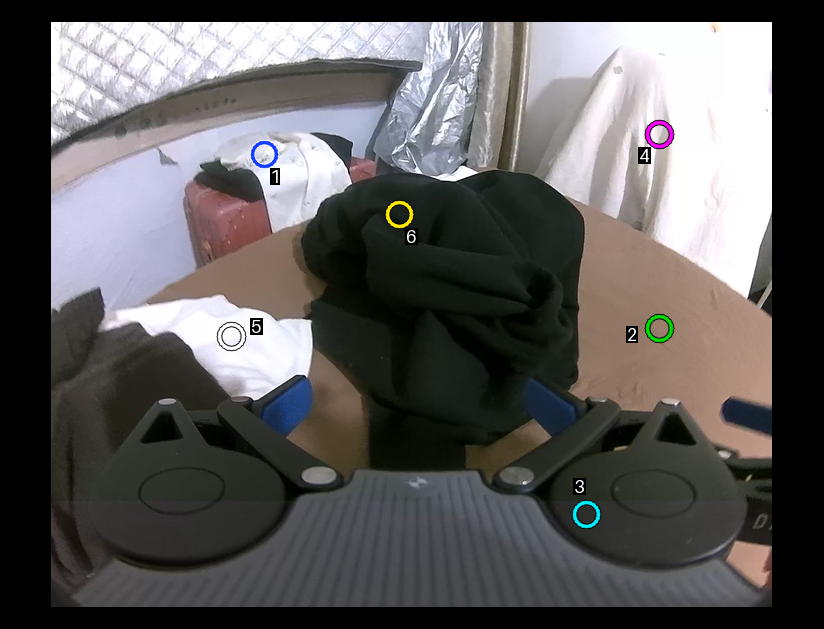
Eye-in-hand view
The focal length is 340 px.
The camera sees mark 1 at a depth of 0.61 metres.
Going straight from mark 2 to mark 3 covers 0.67 metres.
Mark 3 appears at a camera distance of 0.05 metres.
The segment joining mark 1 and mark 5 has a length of 0.45 metres.
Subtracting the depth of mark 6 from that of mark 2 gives 0.13 metres.
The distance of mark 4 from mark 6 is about 0.93 metres.
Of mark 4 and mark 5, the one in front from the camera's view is mark 5.
